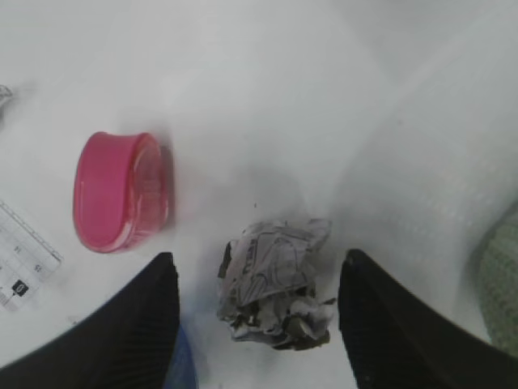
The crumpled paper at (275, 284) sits 0.8 cm from the gripper's fingertips.
